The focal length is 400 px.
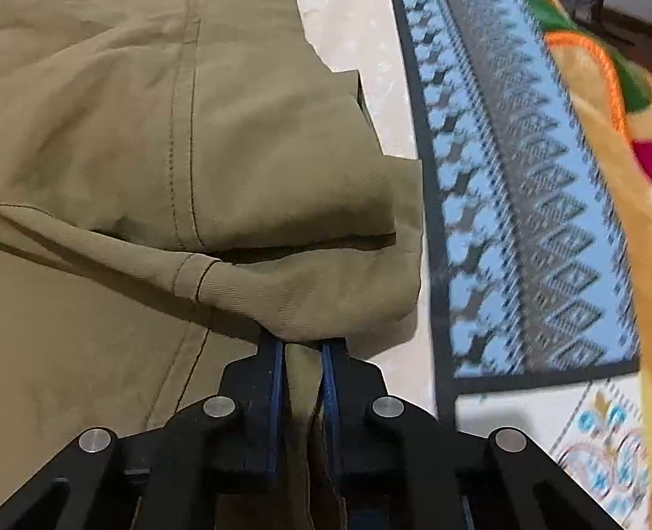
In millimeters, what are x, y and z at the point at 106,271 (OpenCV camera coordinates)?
(-66, 3, 107)

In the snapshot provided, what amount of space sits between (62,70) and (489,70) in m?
0.194

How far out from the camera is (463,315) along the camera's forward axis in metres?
0.125

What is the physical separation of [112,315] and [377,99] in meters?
0.143

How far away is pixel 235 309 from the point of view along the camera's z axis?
109 mm

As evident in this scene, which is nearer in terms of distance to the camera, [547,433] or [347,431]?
[347,431]

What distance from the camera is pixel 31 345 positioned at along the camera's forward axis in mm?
91

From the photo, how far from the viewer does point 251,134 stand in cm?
11.2

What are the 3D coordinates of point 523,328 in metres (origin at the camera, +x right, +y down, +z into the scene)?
(0.067, 0.022, 0.121)

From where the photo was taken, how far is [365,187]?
11.1cm

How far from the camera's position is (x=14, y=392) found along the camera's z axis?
82 mm

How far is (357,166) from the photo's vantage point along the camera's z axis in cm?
11.0

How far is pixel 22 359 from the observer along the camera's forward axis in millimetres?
88

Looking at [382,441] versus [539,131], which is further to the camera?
[539,131]

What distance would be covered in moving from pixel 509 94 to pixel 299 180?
0.125m

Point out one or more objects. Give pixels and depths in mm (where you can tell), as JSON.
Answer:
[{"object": "pants", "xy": [51, 169], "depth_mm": 104}, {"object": "orange blanket", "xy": [649, 208]}]

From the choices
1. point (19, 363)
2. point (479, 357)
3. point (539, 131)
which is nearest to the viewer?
point (19, 363)

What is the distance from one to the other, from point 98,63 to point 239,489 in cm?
14.4
